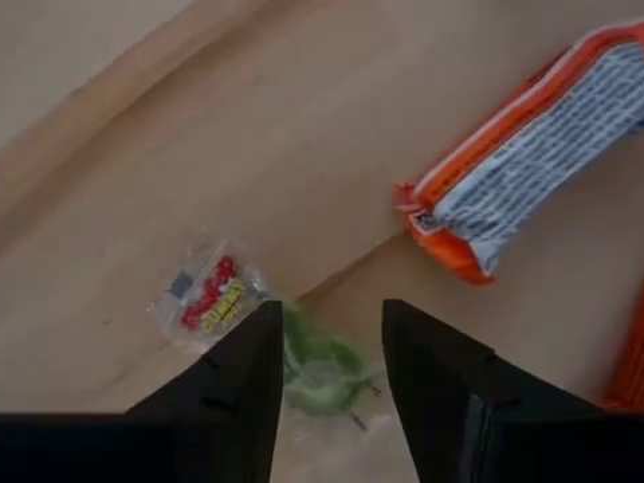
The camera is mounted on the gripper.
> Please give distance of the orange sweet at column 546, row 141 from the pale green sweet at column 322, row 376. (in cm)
9.0 cm.
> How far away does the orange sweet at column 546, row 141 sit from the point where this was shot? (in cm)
11.0 cm.
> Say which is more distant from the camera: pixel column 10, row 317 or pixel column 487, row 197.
Pixel column 10, row 317.
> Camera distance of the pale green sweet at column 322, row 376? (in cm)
13.5 cm.
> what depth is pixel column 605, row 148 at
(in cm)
10.4 cm.
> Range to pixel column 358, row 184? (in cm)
13.1 cm.
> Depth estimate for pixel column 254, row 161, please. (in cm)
13.0 cm.
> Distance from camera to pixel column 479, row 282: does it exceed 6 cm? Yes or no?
Yes.
